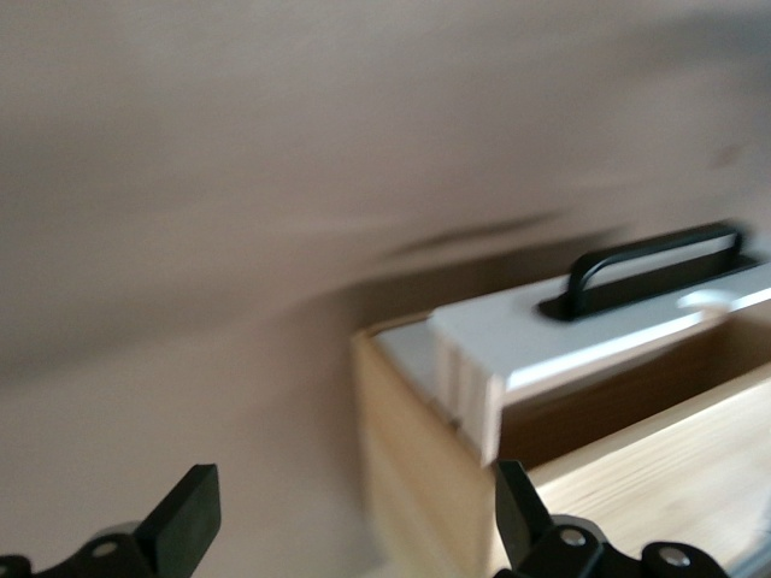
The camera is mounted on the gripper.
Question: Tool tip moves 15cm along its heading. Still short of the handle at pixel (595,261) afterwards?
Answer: No.

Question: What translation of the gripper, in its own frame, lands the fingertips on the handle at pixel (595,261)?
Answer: Right by 13.3cm, up by 7.1cm, forward by 11.9cm.

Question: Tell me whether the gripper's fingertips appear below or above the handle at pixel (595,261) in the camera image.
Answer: Below.

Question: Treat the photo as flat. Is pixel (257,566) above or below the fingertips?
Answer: Below.

